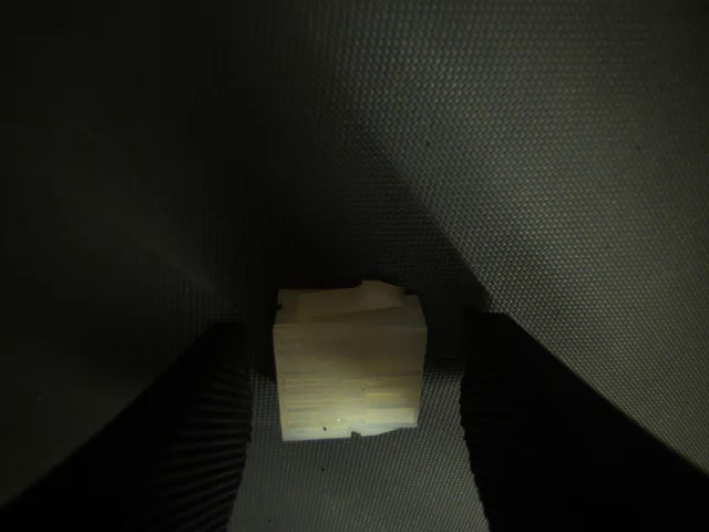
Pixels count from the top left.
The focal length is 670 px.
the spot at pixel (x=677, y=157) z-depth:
11.7 cm.
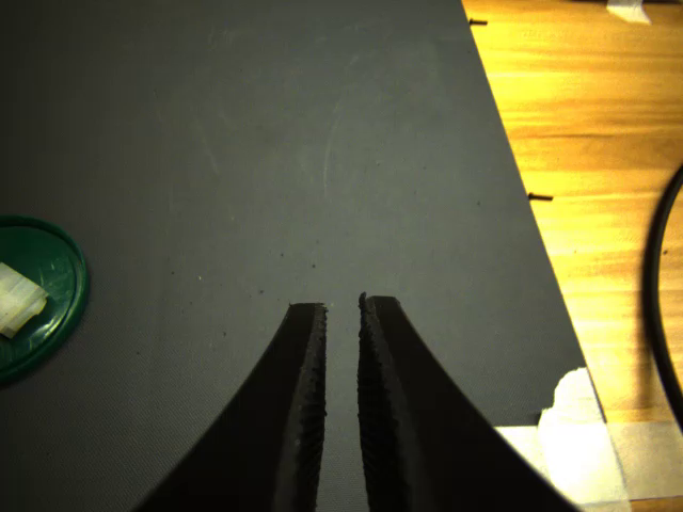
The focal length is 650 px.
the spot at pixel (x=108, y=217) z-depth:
31.1 cm.
